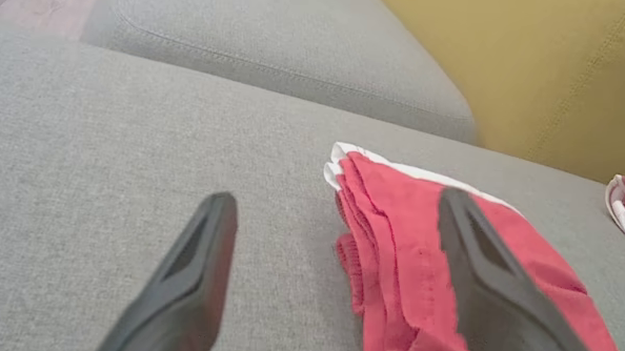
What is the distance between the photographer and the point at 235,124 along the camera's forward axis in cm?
38.8

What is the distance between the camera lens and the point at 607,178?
0.775 m

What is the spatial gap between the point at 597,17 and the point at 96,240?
687 mm

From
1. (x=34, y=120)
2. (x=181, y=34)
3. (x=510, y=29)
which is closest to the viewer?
(x=34, y=120)

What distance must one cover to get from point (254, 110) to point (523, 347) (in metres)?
0.371

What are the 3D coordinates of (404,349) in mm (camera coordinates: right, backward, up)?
(39, -216, -73)

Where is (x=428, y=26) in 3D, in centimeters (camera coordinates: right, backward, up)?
(24.2, -105.3, 31.0)

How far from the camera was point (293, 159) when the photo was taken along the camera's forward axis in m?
0.369

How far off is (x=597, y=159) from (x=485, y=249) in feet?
2.535

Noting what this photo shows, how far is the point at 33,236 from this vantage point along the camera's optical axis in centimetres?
23.8

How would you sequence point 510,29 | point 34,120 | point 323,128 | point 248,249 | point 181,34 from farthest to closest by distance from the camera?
1. point 510,29
2. point 181,34
3. point 323,128
4. point 34,120
5. point 248,249

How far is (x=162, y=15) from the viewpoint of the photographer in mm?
620

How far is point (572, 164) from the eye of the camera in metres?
0.753

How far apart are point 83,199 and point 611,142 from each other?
73.0 cm

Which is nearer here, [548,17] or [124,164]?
[124,164]

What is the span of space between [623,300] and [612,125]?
1.445 feet

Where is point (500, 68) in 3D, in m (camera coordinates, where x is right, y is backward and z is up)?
(0.305, -0.818, 0.174)

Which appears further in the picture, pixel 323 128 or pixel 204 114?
pixel 323 128

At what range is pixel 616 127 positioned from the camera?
28.41 inches

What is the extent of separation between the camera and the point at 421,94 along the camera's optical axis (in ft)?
2.398

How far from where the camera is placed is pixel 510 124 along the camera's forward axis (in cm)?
78.1

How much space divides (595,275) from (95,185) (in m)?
0.350

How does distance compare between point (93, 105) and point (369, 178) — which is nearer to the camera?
point (369, 178)
